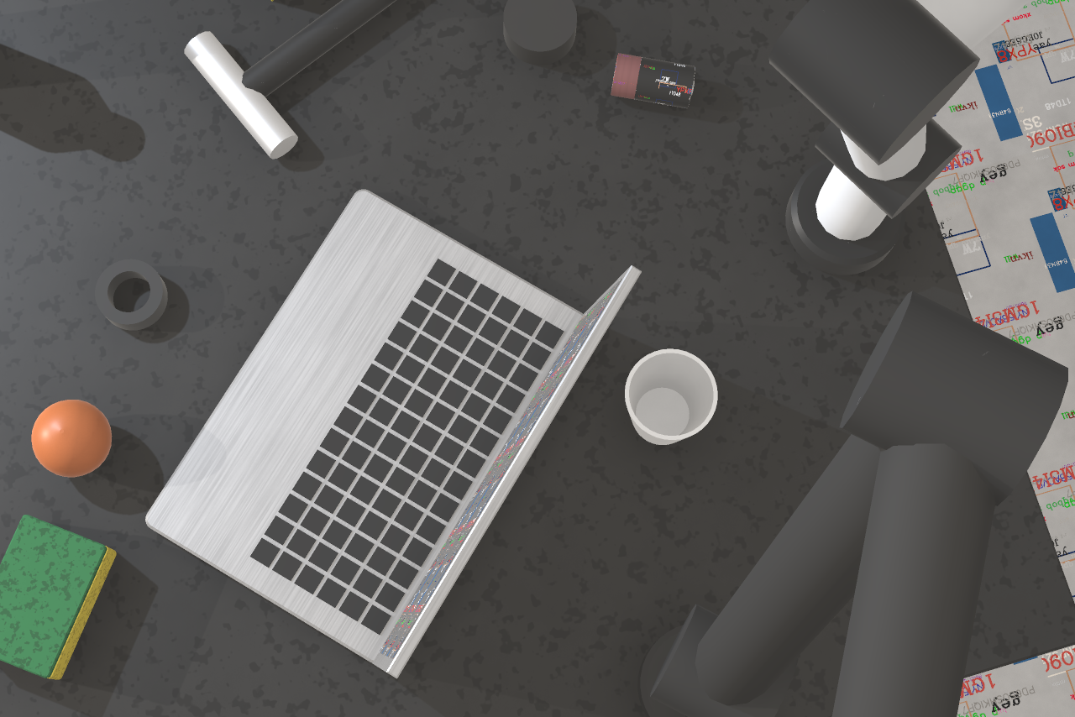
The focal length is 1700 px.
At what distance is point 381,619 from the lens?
1.23m

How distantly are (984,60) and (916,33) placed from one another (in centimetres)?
159.9

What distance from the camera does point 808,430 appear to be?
1.28 m

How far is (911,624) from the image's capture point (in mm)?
690

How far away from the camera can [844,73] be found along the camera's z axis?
2.541 ft

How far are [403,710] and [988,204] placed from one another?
1310mm

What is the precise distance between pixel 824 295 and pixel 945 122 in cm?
105.3

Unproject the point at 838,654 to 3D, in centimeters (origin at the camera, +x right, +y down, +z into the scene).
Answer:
(22.0, 21.6, 124.3)

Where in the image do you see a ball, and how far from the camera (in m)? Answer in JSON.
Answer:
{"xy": [71, 438], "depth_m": 1.214}

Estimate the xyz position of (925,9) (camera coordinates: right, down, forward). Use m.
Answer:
(0.180, -0.162, 0.789)

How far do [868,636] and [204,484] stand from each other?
672 mm

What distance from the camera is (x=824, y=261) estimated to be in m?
1.28

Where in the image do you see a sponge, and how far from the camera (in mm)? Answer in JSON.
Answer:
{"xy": [48, 594], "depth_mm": 1208}

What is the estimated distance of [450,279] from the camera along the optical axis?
1289 millimetres

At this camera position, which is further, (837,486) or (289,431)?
(289,431)

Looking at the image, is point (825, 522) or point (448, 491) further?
point (448, 491)

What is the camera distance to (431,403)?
49.92 inches

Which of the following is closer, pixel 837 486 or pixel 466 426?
pixel 837 486

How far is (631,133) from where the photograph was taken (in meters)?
1.33
